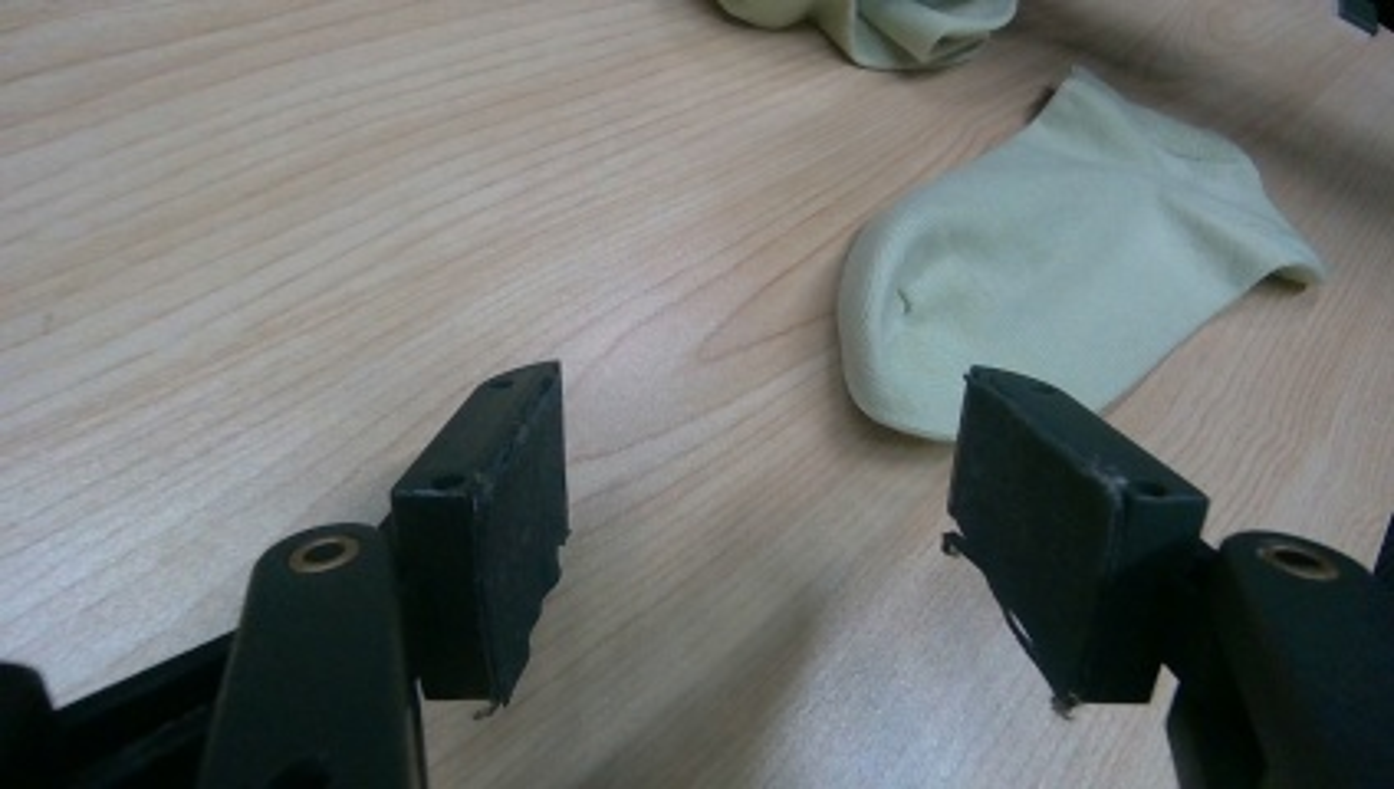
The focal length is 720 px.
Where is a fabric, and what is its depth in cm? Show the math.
Pixel: (1053, 264)
Endpoints: (973, 165), (1126, 387)
Apparent span = √((1126 − 973)² + (387 − 165)²) = 270 px
Physical span ≈ 6.8 cm
Distance from the camera = focal length × physical span / apparent span = 720 × 6.8 / 270 = 18.1 cm
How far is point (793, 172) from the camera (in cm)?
17.8
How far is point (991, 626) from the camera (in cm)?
12.4
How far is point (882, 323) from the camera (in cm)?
14.8
